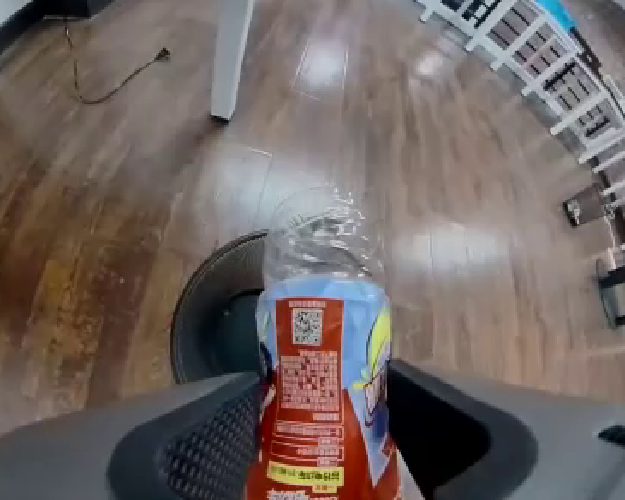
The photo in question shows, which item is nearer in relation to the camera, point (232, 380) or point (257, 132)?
point (232, 380)

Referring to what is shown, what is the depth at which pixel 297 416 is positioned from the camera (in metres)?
0.098

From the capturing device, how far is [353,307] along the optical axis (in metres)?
0.109

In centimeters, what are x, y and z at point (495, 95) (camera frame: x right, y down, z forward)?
(138.4, -117.0, 151.4)

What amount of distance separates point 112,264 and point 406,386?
0.538 metres

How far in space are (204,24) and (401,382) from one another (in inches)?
46.12

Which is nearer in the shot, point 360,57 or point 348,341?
point 348,341

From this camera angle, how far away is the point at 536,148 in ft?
4.839

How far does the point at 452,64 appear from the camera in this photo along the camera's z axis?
1.404 metres

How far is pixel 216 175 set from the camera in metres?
0.562

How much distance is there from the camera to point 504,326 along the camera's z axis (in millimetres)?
728

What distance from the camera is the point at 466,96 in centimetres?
125.3

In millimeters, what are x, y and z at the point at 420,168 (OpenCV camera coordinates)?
(372, -281, 825)

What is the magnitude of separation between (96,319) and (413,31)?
2.225 m

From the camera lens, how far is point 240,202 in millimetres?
561

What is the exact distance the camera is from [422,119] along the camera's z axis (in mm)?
952

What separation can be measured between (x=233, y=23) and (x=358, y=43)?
0.940 meters

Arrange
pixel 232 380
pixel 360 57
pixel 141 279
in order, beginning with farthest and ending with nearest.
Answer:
pixel 360 57 → pixel 141 279 → pixel 232 380

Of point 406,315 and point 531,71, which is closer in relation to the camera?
point 406,315

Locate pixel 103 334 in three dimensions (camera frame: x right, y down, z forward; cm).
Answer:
(-37.8, 15.6, 38.5)

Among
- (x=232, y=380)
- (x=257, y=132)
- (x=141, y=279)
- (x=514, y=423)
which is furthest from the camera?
(x=257, y=132)

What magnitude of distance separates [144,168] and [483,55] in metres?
3.070

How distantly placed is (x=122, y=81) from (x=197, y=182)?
1.382 ft
